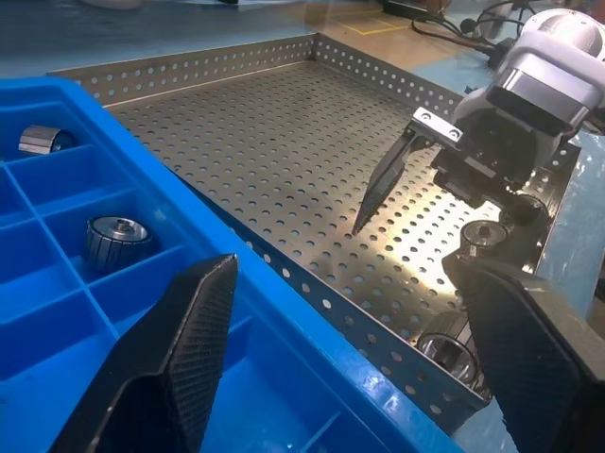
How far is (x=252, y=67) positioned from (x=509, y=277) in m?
0.49

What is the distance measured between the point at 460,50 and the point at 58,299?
0.92 metres

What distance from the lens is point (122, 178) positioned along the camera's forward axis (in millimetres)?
229

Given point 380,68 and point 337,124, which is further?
point 380,68

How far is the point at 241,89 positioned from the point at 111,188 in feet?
0.87

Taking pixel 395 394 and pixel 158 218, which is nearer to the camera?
pixel 395 394

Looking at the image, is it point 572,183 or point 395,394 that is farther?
point 572,183

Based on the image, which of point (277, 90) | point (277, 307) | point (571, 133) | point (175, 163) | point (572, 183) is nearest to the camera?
point (277, 307)

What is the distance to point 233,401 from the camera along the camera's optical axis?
0.555ft

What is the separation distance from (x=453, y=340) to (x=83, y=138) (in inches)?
10.70

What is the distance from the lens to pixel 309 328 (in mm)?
155

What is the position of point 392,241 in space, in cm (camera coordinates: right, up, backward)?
(7.4, -1.1, -30.1)

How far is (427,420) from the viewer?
0.439 ft

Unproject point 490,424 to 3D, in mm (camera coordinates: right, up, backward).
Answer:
(97, -102, -186)

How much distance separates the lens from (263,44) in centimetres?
49.4

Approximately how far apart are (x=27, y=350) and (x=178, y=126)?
25.4 cm

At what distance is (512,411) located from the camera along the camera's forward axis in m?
0.07

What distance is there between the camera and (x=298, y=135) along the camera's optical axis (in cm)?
39.6

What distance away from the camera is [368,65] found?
1.798 feet

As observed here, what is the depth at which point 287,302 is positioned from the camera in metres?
0.16

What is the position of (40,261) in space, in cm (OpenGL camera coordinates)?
(-14.3, -1.9, -19.9)

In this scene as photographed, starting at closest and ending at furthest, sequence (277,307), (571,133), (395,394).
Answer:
(395,394), (277,307), (571,133)

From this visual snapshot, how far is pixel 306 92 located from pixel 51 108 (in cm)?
31.4
